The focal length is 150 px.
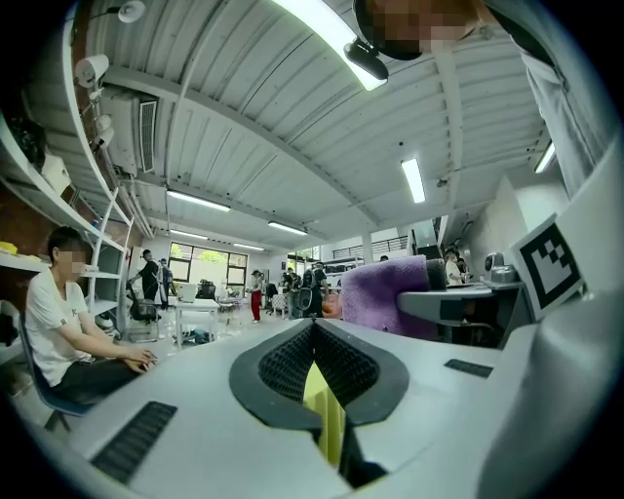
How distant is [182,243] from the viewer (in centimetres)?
507.4

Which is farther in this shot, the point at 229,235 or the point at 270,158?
the point at 229,235

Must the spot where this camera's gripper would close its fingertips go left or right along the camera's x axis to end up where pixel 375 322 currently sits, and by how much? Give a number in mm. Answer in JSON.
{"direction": "right", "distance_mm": 66}

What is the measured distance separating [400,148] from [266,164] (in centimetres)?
215.3

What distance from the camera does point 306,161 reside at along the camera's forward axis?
2.095 metres

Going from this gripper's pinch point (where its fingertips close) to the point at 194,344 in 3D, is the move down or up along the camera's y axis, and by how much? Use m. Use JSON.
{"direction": "down", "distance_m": 1.678}

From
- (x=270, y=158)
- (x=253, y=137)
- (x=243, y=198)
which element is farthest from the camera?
(x=243, y=198)

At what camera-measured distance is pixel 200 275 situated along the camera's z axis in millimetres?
5245

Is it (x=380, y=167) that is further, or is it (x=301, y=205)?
(x=301, y=205)

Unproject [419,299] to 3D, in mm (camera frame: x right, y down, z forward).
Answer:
(106, 52, 121)

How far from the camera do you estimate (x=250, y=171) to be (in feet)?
7.697

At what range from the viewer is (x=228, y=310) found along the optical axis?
5125 mm

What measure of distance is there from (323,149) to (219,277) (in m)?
6.197

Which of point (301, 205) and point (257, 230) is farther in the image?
point (257, 230)

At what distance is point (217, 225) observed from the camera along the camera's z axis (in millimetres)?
4384

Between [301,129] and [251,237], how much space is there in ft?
15.082

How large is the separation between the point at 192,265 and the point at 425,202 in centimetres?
832.7

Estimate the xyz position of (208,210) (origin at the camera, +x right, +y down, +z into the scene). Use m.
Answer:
(-2.768, -0.989, 3.442)

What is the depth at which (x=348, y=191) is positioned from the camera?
2.991 meters

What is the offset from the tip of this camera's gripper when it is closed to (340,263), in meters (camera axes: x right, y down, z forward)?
(0.980, 0.514, 4.733)

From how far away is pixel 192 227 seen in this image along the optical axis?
396.3 centimetres

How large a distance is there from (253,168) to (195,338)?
130.00 inches

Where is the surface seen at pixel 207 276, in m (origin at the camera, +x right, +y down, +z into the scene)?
(-4.358, 1.247, 5.386)

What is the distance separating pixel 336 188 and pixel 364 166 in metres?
0.640

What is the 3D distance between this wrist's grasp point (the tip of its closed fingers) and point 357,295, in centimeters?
8.1

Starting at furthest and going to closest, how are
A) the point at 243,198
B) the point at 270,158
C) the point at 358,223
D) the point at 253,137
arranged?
the point at 358,223 → the point at 243,198 → the point at 270,158 → the point at 253,137

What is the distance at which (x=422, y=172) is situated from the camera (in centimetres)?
223.8
